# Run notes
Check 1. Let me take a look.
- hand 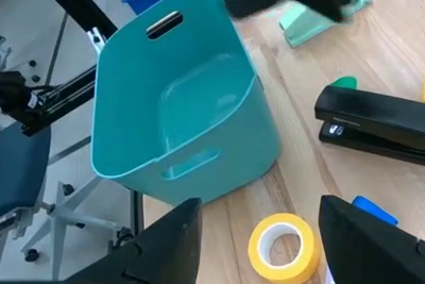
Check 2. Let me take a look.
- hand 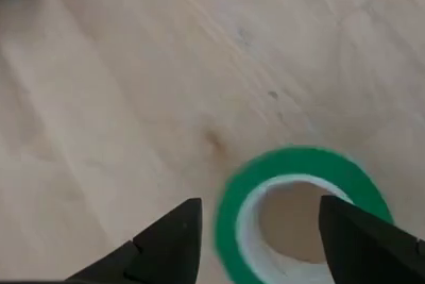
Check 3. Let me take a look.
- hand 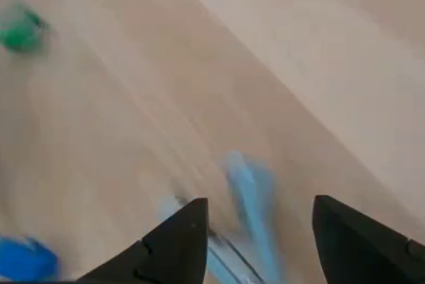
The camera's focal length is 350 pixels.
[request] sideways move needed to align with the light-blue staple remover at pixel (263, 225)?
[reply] 5 millimetres right
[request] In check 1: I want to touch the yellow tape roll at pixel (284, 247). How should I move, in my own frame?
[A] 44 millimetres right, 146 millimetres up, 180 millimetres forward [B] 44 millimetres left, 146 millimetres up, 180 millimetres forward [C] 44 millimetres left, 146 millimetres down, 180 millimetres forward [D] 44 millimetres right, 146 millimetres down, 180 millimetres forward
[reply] [D] 44 millimetres right, 146 millimetres down, 180 millimetres forward
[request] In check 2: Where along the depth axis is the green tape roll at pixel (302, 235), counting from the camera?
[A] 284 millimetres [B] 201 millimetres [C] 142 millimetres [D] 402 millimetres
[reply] [C] 142 millimetres
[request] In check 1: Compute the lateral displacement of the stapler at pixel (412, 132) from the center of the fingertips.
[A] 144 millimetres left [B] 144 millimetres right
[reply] [B] 144 millimetres right
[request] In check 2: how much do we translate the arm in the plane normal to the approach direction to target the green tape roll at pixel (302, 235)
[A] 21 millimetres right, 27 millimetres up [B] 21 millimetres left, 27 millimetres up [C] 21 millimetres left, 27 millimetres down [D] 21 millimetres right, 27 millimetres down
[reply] [D] 21 millimetres right, 27 millimetres down
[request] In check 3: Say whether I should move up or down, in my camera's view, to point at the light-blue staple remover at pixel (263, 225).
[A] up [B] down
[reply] [B] down
